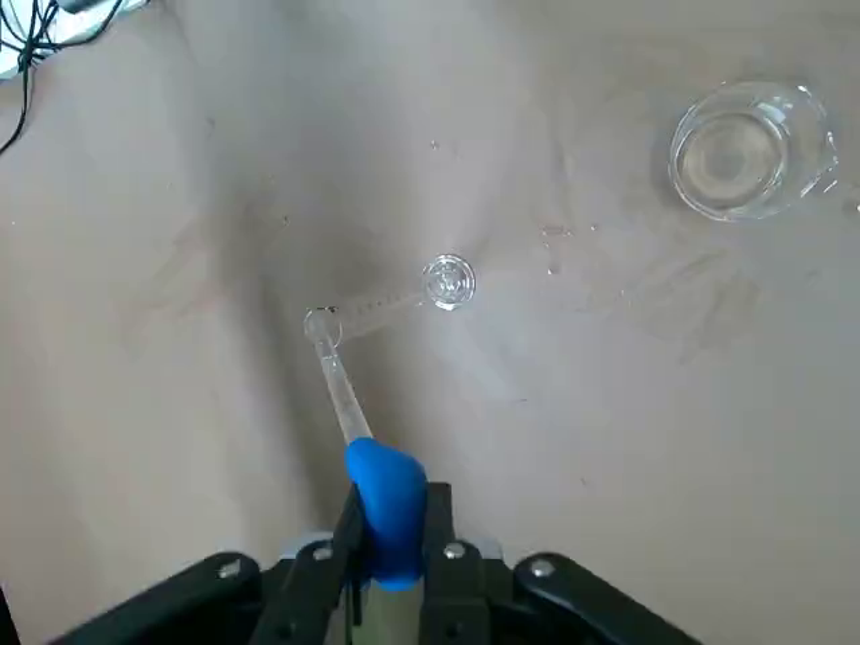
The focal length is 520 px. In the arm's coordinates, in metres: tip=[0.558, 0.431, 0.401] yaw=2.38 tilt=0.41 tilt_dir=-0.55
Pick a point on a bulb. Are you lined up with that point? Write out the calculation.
Bulb: pixel (387, 499)
Where the gripper would land: (581, 304)
Offset right in the image: about 0.006 m (as if seen from straight overhead; perspective puts the point's pixel left of the landing spot)
Offset up in the image: about 0.015 m (as if seen from straight overhead; perspective puts the point's pixel below the landing spot)
Image right, in the arm's axes = (cos(yaw), sin(yaw)) = (cos(2.38), sin(2.38)) = (-0.724, 0.690)
Image up, in the arm's axes = (-sin(yaw), cos(yaw)) = (-0.690, -0.724)
Move = offset right * image right + offset up * image up = 0.006 * (-0.724, 0.690) + 0.015 * (-0.690, -0.724) = (-0.015, -0.007) m
Goal = tip + move = (0.558, 0.431) + (-0.015, -0.007) = (0.543, 0.424) m
Distance to move = sqrt((-0.015)^2 + (-0.007)^2) = 0.017 m
Lined up (within 0.02 m)? 0.017 < 0.02, so yes
